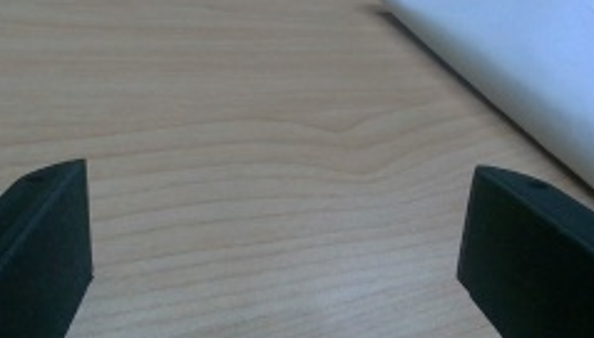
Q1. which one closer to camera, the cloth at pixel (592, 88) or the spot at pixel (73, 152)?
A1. The spot at pixel (73, 152) is nearer the lens.

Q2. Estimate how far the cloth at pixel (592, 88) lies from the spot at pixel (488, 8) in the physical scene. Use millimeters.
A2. Approximately 71 mm.

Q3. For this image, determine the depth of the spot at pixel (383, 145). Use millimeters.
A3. Estimated at 224 mm.

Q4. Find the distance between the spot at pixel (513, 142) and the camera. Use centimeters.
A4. I'd estimate 25.0 cm.

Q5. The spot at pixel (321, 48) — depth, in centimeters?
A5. It's 27.5 cm away.

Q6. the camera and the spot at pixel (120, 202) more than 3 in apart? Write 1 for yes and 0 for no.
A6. 1

